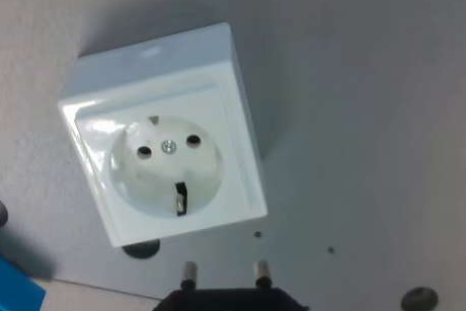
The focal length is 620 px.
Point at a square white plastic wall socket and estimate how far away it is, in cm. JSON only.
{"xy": [156, 111], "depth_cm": 20.1}
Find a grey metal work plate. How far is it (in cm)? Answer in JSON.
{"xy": [386, 49], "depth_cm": 24.2}
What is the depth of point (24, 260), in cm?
29.4
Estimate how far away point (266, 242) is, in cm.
28.8
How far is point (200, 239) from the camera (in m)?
0.287
